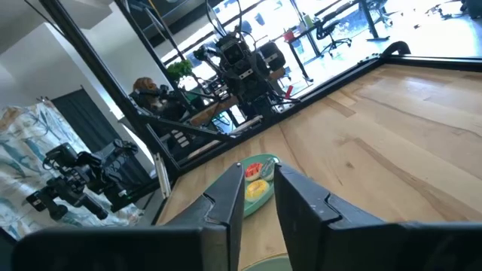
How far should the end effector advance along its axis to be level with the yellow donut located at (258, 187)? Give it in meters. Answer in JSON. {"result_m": 0.294}
